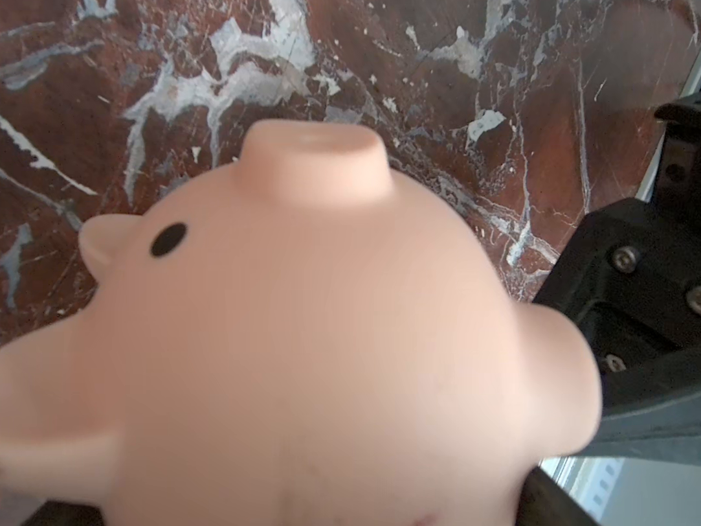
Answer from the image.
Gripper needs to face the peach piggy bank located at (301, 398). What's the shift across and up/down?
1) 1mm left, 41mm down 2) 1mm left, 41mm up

2

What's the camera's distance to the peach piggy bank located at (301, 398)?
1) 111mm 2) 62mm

2

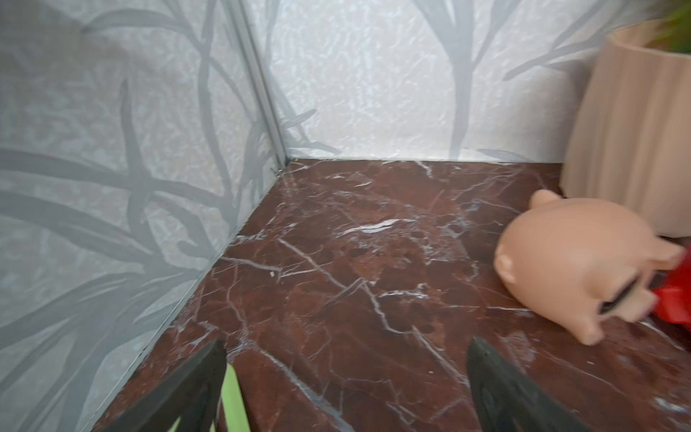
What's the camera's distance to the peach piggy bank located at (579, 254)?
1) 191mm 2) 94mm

1

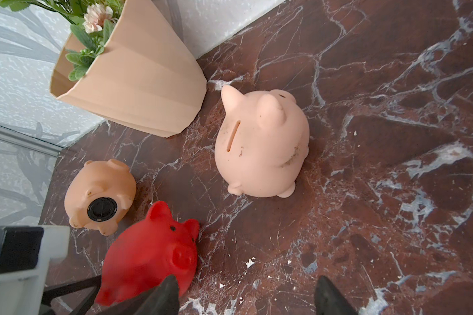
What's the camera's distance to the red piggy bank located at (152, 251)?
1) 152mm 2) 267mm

2

